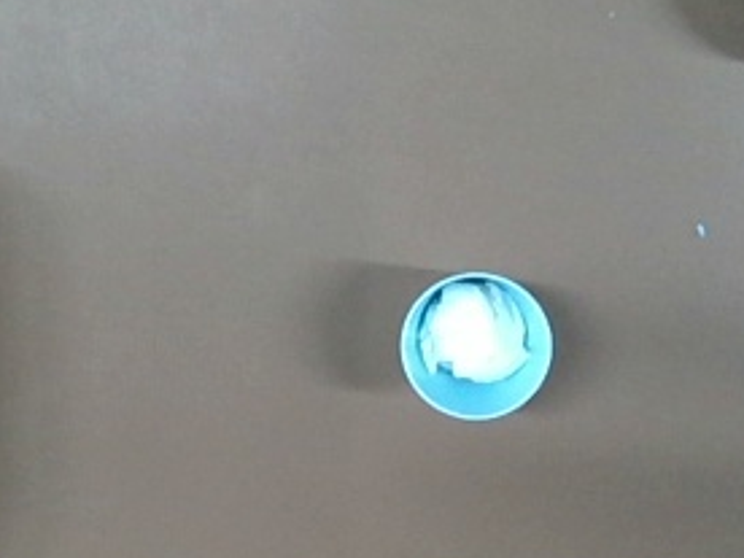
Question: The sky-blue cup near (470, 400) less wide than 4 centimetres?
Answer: no

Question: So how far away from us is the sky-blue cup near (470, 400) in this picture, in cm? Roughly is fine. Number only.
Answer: 58

